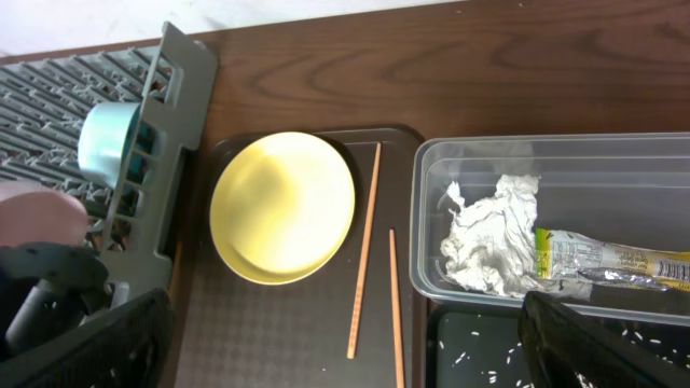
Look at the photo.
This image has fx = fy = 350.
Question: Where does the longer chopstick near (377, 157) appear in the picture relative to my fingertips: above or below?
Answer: Above.

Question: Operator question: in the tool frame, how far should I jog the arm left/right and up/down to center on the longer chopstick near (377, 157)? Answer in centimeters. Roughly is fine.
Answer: Right by 4 cm; down by 6 cm.

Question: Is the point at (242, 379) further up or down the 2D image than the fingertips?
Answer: Down.

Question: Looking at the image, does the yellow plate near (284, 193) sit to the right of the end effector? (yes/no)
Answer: No.

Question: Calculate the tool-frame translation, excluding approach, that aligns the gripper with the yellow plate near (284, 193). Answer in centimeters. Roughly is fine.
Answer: Left by 7 cm; down by 11 cm.

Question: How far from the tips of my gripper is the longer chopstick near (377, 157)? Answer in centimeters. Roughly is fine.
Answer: Approx. 33 cm.

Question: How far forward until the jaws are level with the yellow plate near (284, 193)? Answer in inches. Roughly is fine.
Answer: Approx. 13 in.

